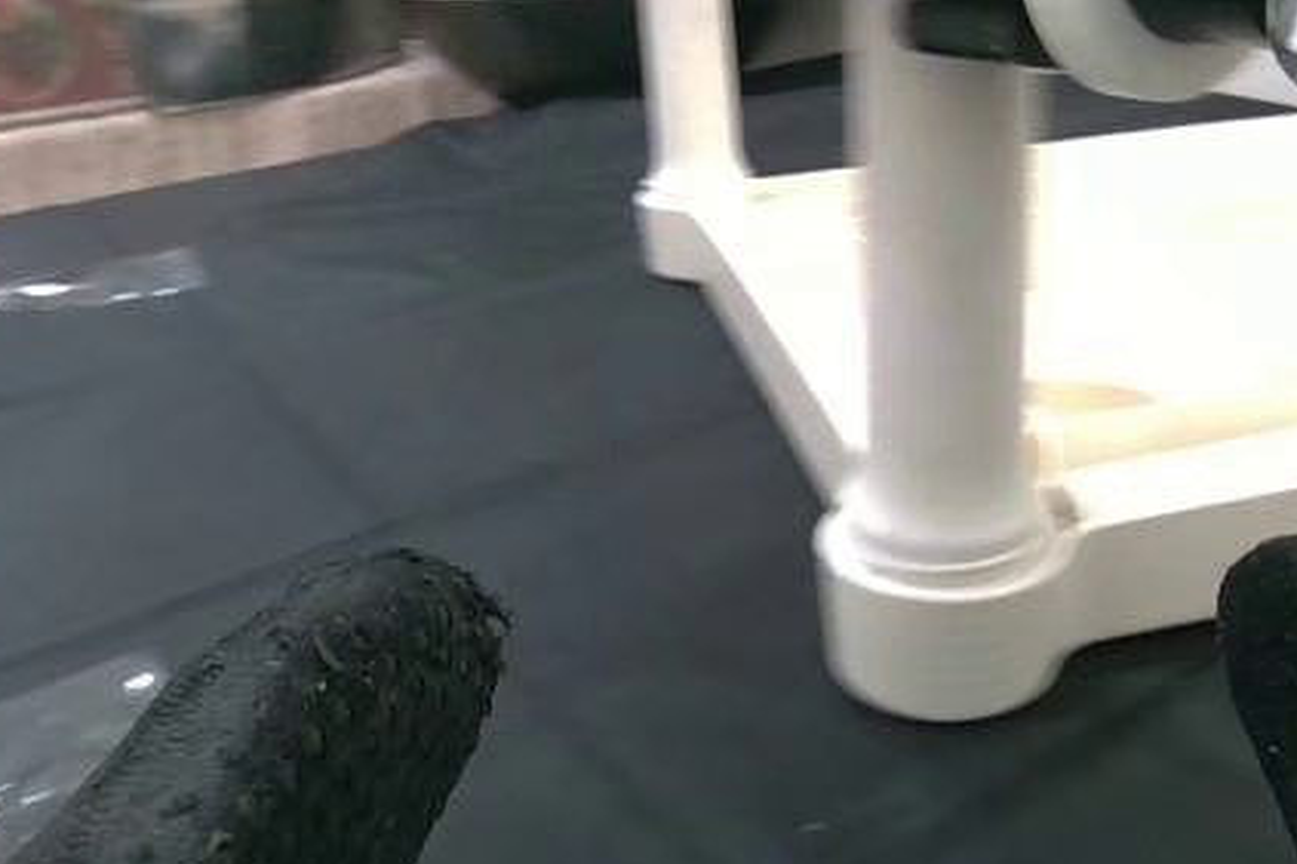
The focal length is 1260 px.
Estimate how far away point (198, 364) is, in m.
0.48
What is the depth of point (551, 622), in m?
0.30
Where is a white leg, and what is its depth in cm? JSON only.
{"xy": [699, 173], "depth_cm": 51.3}
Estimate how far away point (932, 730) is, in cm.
26.0
